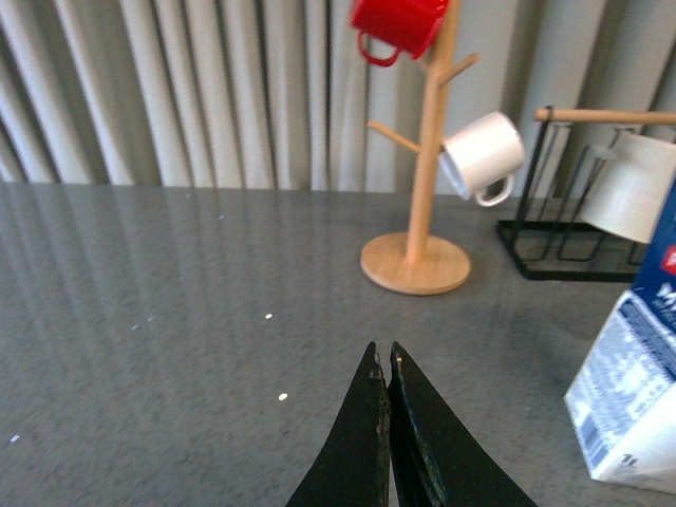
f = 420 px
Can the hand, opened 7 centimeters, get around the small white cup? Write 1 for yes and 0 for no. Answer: 0
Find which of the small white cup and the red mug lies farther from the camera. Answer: I'd go with the small white cup.
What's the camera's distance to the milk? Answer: It's about 25.0 centimeters away.
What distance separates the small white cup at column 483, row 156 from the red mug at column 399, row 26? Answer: Estimated: 14.6 centimeters.
